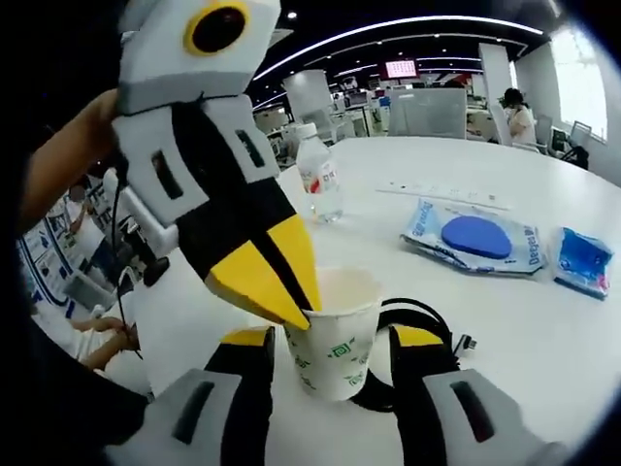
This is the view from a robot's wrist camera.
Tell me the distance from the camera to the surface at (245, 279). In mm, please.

71mm

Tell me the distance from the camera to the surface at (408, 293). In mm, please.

223mm

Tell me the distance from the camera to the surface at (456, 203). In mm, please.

341mm

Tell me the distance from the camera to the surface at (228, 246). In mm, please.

69mm

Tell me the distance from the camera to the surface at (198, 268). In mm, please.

64mm

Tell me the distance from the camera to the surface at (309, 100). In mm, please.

4538mm

